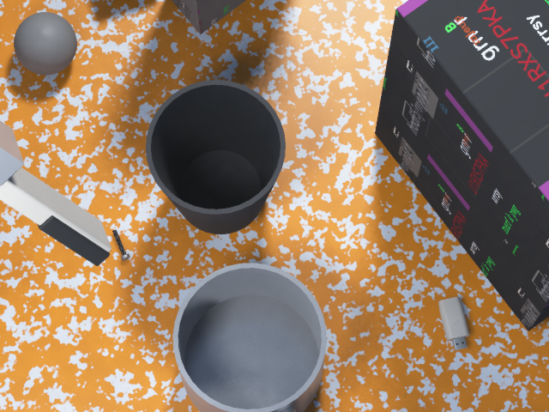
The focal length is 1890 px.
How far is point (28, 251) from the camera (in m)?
1.185
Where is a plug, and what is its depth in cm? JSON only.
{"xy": [454, 322], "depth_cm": 116.5}
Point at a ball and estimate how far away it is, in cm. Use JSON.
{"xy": [45, 43], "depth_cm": 117.9}
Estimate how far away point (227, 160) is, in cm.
119.6
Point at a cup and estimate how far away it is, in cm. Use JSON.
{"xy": [216, 154], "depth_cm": 119.7}
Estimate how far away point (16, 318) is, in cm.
117.4
